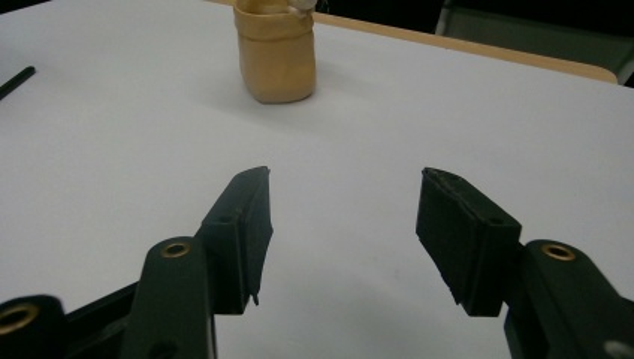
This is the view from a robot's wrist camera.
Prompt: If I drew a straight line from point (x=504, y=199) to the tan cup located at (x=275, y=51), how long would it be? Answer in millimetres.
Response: 208 millimetres

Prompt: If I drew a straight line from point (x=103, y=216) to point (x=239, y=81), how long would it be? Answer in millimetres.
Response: 187 millimetres

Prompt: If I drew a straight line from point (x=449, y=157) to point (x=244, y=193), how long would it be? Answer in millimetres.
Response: 206 millimetres

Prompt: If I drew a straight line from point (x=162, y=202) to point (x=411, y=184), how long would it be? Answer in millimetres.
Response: 173 millimetres

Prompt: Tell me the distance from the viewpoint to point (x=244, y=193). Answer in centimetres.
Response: 9 centimetres

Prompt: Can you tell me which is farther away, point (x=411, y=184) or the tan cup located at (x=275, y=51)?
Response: The tan cup located at (x=275, y=51)

